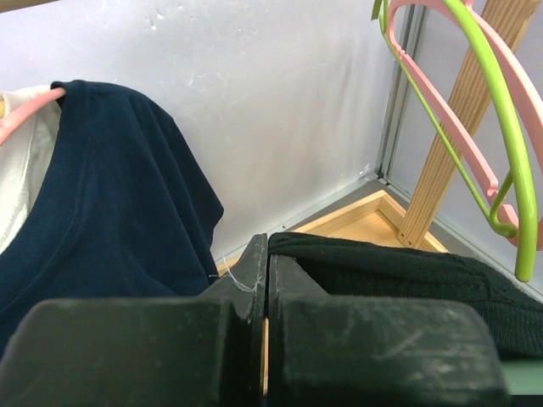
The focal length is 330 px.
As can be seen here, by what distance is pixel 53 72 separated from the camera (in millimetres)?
360

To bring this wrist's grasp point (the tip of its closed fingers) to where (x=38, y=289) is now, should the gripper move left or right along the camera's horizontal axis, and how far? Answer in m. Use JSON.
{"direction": "left", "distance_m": 0.132}

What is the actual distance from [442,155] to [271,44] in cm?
30.1

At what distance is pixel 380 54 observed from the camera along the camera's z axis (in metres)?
0.623

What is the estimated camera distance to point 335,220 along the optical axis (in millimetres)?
700

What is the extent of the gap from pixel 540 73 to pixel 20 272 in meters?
0.655

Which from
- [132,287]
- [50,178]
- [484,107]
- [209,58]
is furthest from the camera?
[209,58]

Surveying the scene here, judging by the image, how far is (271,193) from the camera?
0.692 meters

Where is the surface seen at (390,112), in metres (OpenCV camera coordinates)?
(0.266, -0.206, 0.736)

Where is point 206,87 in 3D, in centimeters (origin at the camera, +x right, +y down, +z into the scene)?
(-9.2, -16.7, 47.3)

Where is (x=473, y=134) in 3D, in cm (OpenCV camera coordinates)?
(26.7, -9.3, 43.5)

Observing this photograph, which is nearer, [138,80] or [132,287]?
[132,287]

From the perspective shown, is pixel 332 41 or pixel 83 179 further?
pixel 332 41

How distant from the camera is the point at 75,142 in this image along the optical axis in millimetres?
249

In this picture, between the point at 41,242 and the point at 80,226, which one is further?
the point at 80,226

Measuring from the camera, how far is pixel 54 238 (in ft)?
0.685

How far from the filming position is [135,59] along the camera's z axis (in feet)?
1.311

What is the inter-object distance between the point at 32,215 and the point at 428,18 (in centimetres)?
67.2

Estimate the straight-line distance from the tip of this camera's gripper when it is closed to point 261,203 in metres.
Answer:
0.546

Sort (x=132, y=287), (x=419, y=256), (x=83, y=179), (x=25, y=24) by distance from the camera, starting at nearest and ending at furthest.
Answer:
(x=419, y=256)
(x=83, y=179)
(x=132, y=287)
(x=25, y=24)

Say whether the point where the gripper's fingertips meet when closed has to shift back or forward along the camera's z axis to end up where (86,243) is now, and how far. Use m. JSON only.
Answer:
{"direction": "forward", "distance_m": 0.088}

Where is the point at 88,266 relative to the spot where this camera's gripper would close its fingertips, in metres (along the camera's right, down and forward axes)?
(-0.128, 0.027, 0.086)

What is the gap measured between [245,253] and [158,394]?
0.292 ft

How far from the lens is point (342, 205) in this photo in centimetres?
79.7

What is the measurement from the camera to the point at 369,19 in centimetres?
56.0

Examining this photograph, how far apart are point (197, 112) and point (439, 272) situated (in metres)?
0.440

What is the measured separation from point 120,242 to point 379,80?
58.8cm
